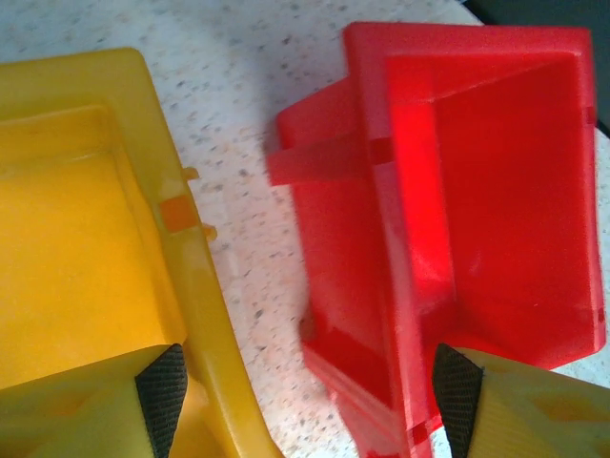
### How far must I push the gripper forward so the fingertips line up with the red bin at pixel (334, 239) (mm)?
About 59 mm

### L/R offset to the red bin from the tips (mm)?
Right 9 mm

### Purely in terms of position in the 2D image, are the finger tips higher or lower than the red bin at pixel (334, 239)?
Lower

